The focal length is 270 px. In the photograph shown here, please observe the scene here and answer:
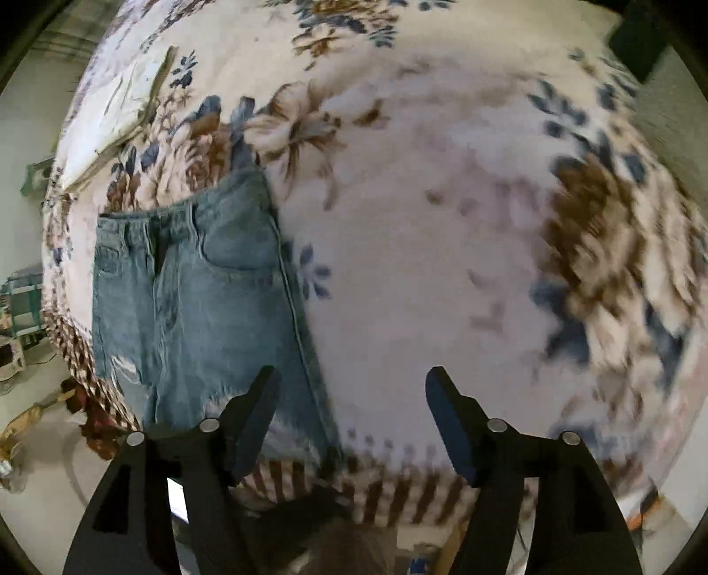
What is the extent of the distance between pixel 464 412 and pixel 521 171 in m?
0.147

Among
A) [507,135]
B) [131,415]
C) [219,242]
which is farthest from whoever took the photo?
[131,415]

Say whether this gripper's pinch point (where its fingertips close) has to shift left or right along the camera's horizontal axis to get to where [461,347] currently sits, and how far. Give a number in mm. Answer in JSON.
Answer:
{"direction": "right", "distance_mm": 67}

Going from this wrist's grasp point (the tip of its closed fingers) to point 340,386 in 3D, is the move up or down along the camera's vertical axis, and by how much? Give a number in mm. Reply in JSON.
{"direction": "down", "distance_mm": 24}

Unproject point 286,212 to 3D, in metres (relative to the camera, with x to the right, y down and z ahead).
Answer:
(-0.043, -0.058, 0.172)

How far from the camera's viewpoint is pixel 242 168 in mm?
176

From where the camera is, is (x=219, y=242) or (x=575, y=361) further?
(x=219, y=242)

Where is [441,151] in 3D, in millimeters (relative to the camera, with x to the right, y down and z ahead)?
(55, -91, 143)

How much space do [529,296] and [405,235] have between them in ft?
0.290

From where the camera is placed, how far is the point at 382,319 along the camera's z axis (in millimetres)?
167

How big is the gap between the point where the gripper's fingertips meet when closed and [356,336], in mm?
45

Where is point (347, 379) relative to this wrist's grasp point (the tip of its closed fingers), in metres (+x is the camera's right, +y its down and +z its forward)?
(-0.004, 0.018, 0.049)

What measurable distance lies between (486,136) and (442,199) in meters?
0.055

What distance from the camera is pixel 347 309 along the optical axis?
0.171 metres

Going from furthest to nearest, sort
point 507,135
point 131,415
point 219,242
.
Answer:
point 131,415 > point 219,242 > point 507,135

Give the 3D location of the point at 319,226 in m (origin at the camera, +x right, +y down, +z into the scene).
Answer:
(-0.021, -0.047, 0.168)

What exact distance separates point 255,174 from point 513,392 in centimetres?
23.9

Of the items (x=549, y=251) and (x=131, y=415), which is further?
(x=131, y=415)

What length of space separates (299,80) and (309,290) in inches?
6.41

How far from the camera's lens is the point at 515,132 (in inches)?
5.03

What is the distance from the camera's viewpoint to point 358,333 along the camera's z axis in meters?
0.172

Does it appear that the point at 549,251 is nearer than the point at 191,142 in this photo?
Yes

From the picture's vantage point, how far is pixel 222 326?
0.197m

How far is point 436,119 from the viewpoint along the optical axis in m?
0.139

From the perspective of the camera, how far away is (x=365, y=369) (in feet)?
0.571

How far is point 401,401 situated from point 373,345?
0.044 metres

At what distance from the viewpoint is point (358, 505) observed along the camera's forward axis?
0.201 metres
